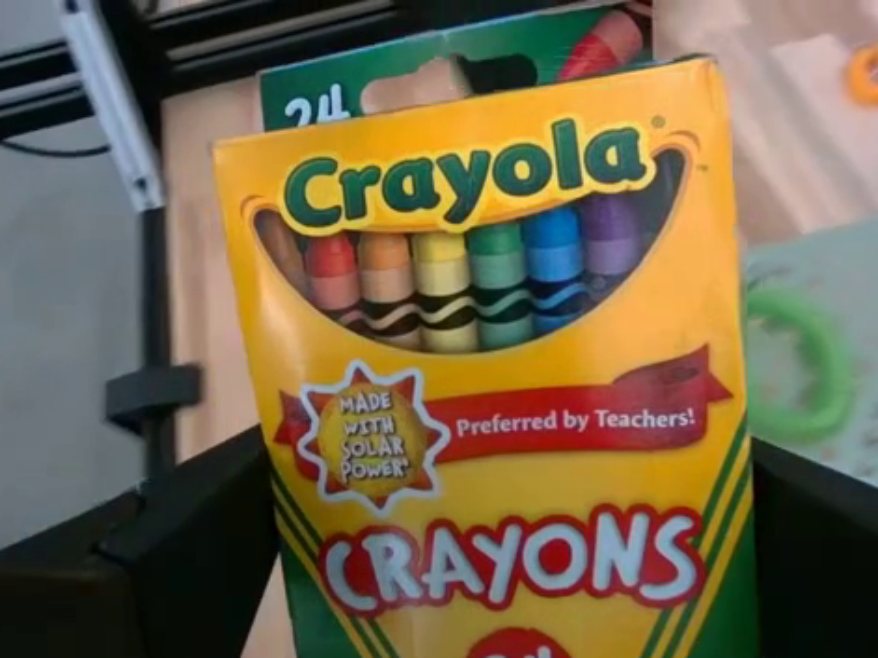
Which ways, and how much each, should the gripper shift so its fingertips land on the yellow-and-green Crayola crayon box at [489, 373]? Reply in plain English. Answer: It needs 3 mm to the left, 23 mm up and 23 mm back.
